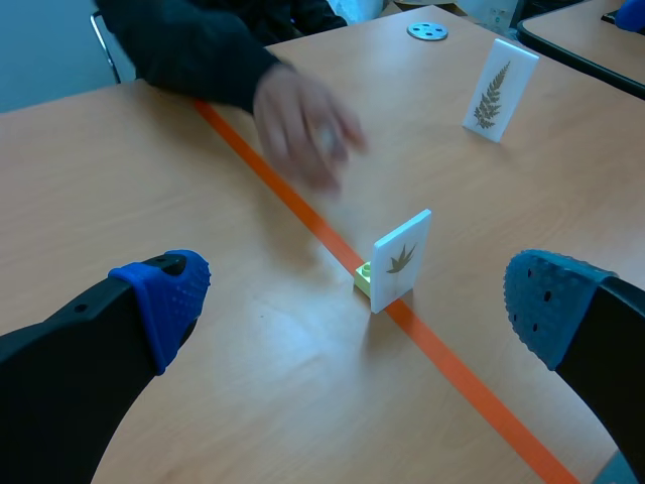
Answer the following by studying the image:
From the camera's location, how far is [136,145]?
1.565 feet

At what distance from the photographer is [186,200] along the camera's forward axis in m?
0.423

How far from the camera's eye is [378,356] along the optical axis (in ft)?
1.055

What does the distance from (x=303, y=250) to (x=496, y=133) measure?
31.8cm

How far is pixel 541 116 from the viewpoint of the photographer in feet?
1.869

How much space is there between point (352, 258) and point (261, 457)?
189mm

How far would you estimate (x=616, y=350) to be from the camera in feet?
0.258

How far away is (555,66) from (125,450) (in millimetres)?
807

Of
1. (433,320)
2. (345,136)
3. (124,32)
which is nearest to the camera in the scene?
(433,320)

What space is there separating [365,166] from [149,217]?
0.247m

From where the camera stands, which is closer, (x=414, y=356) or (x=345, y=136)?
(x=414, y=356)

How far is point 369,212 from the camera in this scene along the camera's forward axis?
426 mm

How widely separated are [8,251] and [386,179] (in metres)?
0.389

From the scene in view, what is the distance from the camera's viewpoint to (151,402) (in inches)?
11.41

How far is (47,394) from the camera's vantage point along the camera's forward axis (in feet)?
0.216

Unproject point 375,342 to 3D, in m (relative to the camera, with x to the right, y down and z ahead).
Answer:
(0.041, 0.076, 0.329)

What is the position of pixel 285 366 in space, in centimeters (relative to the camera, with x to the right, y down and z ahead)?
(-3.2, 9.2, 31.3)

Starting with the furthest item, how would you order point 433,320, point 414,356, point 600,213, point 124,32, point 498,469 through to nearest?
point 124,32 → point 600,213 → point 433,320 → point 414,356 → point 498,469

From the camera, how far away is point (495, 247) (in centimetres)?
40.4

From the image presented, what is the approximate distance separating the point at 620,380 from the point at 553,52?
810 millimetres

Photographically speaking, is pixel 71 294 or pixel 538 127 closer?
pixel 71 294

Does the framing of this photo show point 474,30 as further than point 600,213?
Yes

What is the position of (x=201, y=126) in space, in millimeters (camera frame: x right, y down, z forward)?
(-160, -159, 507)
